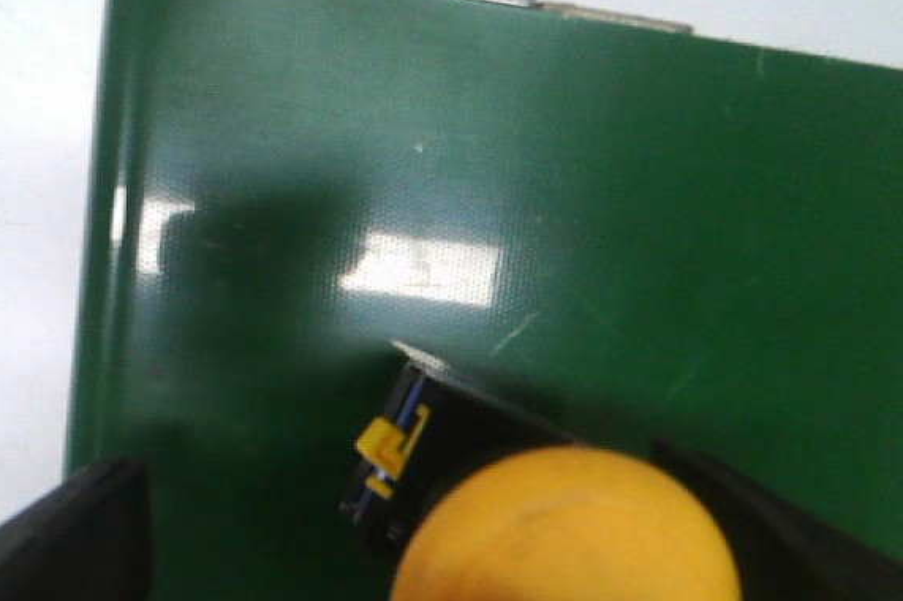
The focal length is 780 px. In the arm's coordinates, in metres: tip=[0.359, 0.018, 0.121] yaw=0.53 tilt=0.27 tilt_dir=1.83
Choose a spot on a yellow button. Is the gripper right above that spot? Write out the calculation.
Yellow button: at (562, 597)
Going straight down, the gripper lands at: (395, 551)
Error right in the picture: about 0.015 m
Error up in the picture: about 0.008 m, ignoring height (the point only appears below the landing spot because of the viewpoint)
Picture right, in the arm's axes = (cos(yaw), sin(yaw)) = (cos(0.53), sin(0.53)) = (0.863, 0.506)
Picture up, in the arm's axes = (-sin(yaw), cos(yaw)) = (-0.506, 0.863)
Move = error right * picture right + error up * picture up = 0.015 * (0.863, 0.506) + 0.008 * (-0.506, 0.863) = (0.009, 0.014) m
Target = tip + move = (0.359, 0.018) + (0.009, 0.014) = (0.368, 0.032) m
Length of the move = sqrt(0.009^2 + 0.014^2) = 0.017 m
Lined up (within 0.02 m)? 0.017 < 0.02, so yes
